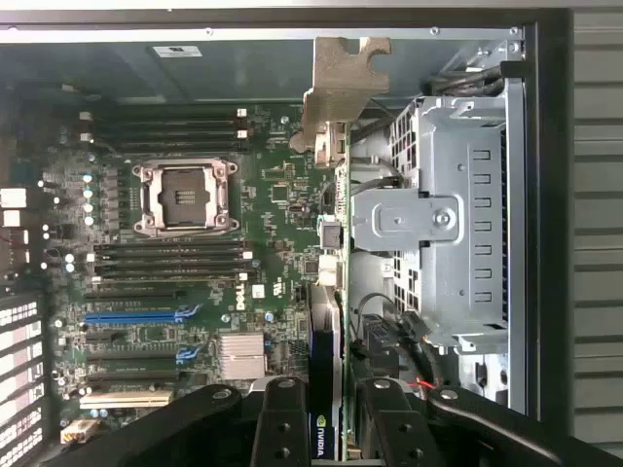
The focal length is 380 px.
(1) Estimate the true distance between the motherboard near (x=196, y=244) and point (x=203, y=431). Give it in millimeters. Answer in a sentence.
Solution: That's roughly 304 millimeters.
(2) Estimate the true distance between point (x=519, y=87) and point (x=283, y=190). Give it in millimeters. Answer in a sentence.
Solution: That's roughly 215 millimeters.
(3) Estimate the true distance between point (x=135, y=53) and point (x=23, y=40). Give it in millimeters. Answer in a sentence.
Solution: That's roughly 61 millimeters.
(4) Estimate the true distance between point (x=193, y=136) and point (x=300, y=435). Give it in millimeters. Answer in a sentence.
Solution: That's roughly 344 millimeters.
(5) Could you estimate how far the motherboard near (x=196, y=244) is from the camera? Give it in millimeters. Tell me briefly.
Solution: 377 millimeters from the camera.
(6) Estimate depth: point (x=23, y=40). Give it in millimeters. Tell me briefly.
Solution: Roughly 225 millimeters from the viewpoint.
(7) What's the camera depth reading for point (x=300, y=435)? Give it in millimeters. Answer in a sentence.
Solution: Its depth is about 80 millimeters.
